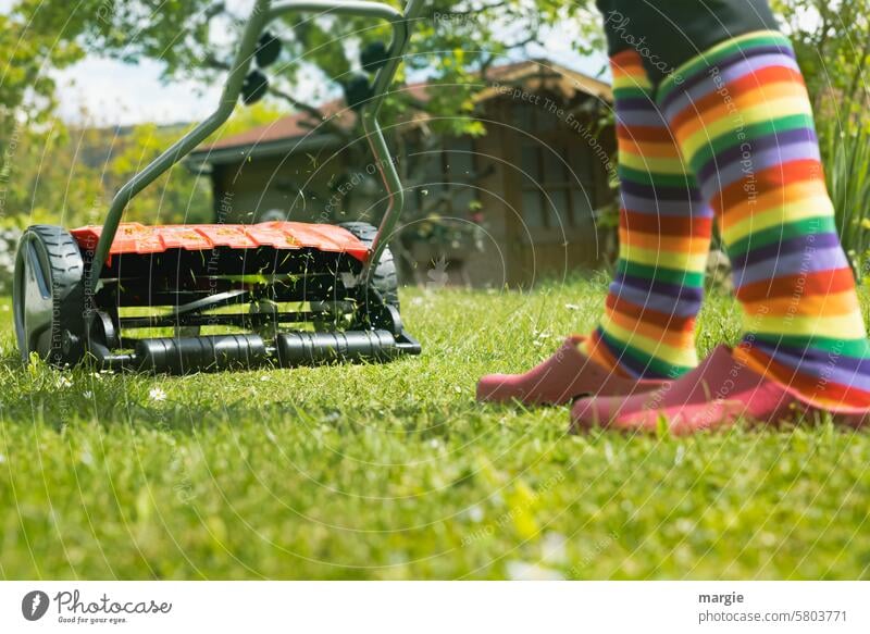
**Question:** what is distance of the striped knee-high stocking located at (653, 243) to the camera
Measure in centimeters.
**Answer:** 159.4cm from the camera.

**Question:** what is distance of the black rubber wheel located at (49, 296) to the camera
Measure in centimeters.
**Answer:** 204.7cm from the camera.

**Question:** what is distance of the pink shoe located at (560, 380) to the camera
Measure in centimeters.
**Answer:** 164.7cm from the camera.

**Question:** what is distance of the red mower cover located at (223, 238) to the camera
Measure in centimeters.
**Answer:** 211.4cm from the camera.

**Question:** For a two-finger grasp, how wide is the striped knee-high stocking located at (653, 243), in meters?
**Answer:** 0.093m

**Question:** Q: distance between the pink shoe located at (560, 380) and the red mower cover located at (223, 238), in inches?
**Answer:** 26.0in or so.

